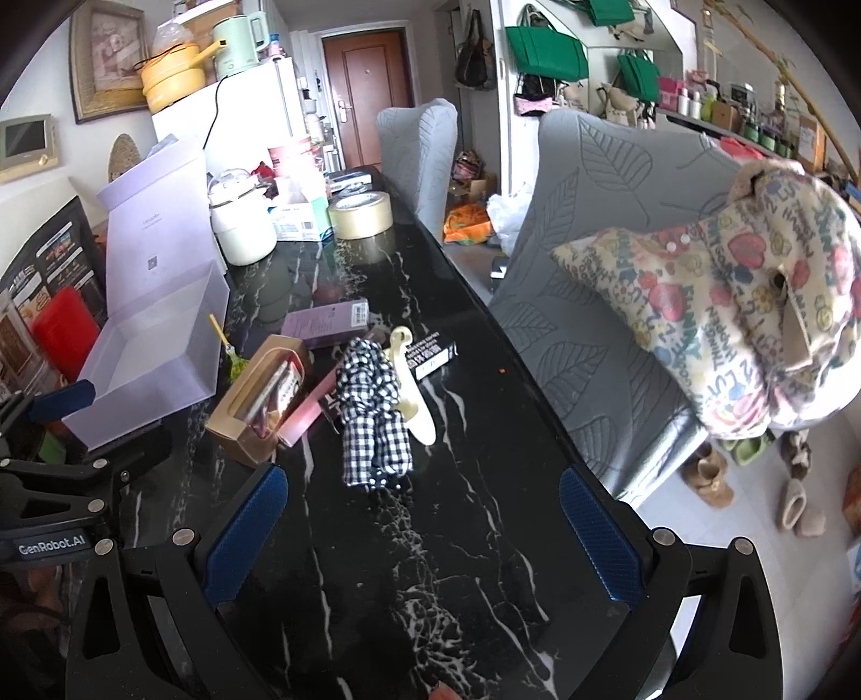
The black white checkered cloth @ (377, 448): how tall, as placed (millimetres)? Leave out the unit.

65

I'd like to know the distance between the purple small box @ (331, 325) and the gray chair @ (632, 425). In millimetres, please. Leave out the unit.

335

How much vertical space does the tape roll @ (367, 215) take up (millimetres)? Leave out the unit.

47

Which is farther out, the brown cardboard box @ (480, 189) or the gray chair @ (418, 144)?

brown cardboard box

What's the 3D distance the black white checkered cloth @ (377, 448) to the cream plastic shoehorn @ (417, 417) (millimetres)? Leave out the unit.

44

